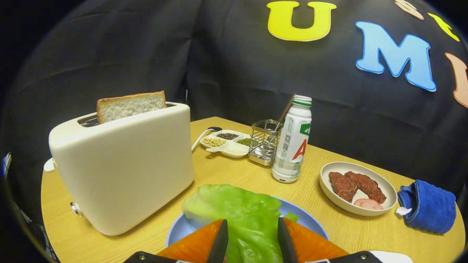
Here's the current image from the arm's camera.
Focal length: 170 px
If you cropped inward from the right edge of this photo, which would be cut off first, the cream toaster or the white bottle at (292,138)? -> the white bottle
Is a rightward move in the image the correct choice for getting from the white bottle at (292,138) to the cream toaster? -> no
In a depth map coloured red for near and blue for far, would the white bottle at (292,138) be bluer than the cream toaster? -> yes
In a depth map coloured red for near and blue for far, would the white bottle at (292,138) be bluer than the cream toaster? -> yes
